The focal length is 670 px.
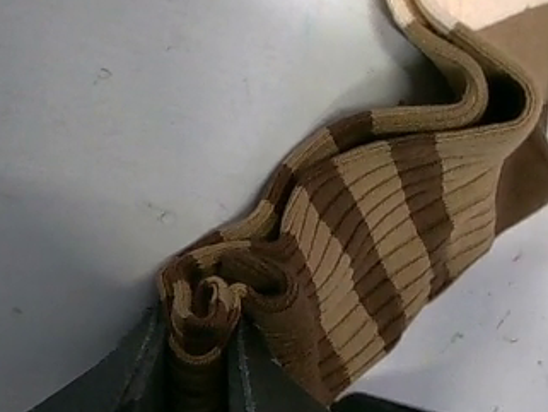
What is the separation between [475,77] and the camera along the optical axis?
0.173 metres

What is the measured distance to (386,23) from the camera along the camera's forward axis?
0.555ft

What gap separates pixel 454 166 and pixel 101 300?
9.6 centimetres

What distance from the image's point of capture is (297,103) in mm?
158

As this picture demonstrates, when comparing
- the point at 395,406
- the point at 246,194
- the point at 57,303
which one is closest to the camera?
the point at 57,303

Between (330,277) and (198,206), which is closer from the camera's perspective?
(198,206)

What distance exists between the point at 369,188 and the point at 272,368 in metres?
0.072

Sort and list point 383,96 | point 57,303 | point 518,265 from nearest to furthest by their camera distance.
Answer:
point 57,303, point 383,96, point 518,265

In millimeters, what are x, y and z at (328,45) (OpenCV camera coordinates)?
(12, -37, 158)

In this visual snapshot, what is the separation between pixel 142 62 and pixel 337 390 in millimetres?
105

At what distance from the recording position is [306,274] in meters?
0.163

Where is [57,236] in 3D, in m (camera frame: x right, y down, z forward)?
(-0.042, 0.006, 0.127)

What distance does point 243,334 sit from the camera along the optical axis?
4.89 inches

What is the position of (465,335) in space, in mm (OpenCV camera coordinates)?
(71, 48, 250)

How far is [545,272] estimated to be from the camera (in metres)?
0.277

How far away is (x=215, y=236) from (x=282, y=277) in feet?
0.059

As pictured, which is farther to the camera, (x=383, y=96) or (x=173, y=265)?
(x=383, y=96)

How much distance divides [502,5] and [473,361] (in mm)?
137

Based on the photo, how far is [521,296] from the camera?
0.269 metres

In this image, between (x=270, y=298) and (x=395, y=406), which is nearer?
(x=270, y=298)

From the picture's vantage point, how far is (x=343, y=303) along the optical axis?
17.6 centimetres

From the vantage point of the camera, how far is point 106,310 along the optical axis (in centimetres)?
14.0
